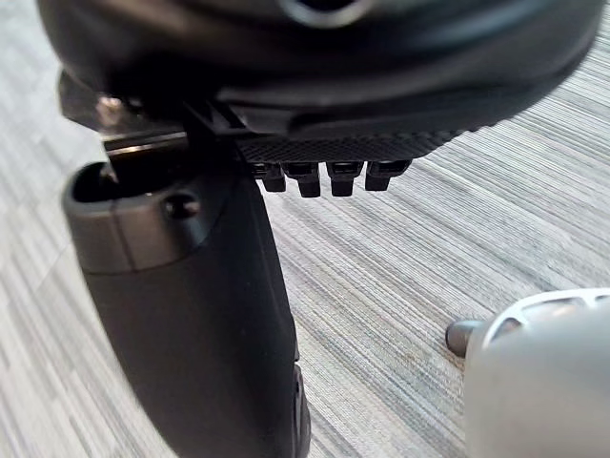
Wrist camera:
- Pixel <22, 372> vs pixel <387, 349>, which is nearer the lens?
[A] pixel <22, 372>
[B] pixel <387, 349>
- B
- how far away is pixel <397, 171> from the camera in this shot
[A] 0.228 meters
[B] 0.161 meters
[C] 0.114 meters
- C
- Is pixel <313, 285> less than 1 meter out from the lens?
[A] Yes
[B] No
- A
- Guess how far pixel <569, 218> is from the lens.
[A] 0.268 meters
[B] 0.489 meters
- B
- Find the distance between pixel <387, 349> and pixel <22, 372>.
[A] 1.111 meters
[B] 0.678 meters
- A
- Pixel <561, 257> — depth?
[A] 0.788 meters
[B] 0.482 meters
[C] 0.295 meters
- B
- Is the gap between the camera and pixel <353, 428> smaller than 1 meter?
[A] No
[B] Yes
- B
